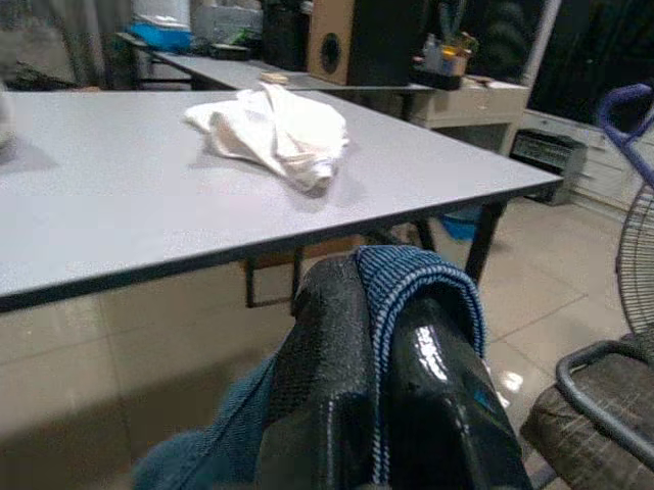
As far as I can tell, the surface at 542,433 is 63.1 centimeters from the camera.
Of the surface at 108,189 and the surface at 394,350, the one with the larger depth is the surface at 108,189.
The range from the camera to the surface at 640,424 is 58.2 centimeters.
Checking the surface at 244,170 against the surface at 334,301, the one with less depth is the surface at 334,301.
The actual distance between the surface at 399,273 and the surface at 640,424 is close to 70.7 centimeters.
From the lens, the surface at 399,273 is about 7.1 centimeters away.
